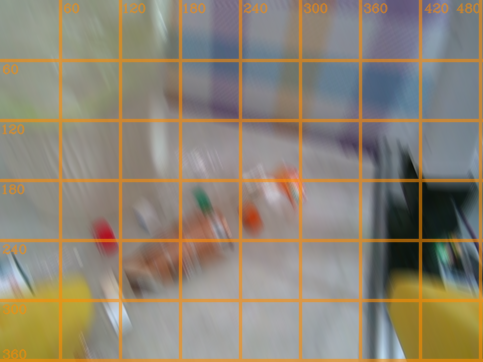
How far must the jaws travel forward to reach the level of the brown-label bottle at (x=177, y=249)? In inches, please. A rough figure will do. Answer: ~8 inches.
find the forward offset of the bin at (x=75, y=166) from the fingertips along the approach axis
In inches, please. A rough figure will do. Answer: ~10 inches.
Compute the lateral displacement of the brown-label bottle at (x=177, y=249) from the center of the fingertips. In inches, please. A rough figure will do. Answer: Left 3 inches.
